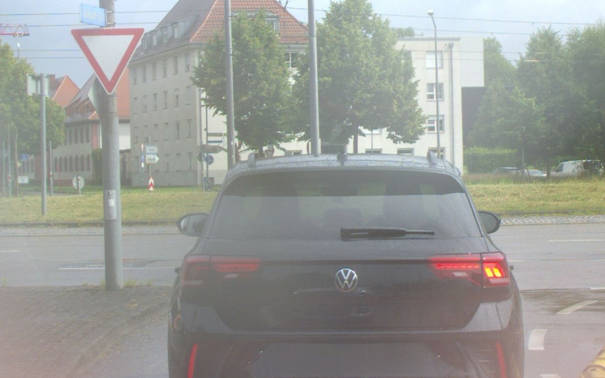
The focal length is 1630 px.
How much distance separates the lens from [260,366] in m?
7.63

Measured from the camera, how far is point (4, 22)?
17792mm

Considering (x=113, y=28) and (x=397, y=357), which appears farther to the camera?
(x=113, y=28)

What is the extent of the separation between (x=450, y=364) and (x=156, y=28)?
11.0 metres

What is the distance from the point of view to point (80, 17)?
1795 centimetres

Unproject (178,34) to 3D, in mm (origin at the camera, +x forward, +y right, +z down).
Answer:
(18062, -1372, -1700)

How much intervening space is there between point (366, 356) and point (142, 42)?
1104 cm

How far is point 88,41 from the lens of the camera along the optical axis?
18008 mm

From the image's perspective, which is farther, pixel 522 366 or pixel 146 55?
pixel 146 55

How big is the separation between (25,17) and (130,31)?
116 centimetres

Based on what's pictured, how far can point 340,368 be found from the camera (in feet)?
24.5

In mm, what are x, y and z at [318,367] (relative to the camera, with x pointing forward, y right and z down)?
(7605, 75, 827)

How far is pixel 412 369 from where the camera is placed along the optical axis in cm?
761

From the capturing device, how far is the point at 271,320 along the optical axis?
7.57 metres

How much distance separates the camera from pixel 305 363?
7.51m

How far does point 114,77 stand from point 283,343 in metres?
10.8

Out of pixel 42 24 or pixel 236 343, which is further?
pixel 42 24

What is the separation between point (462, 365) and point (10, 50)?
11.2 metres

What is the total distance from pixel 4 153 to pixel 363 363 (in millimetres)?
10988

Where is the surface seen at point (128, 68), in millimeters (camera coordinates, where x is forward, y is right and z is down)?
(18083, -1926, -1324)

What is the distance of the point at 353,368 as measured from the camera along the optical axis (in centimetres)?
759
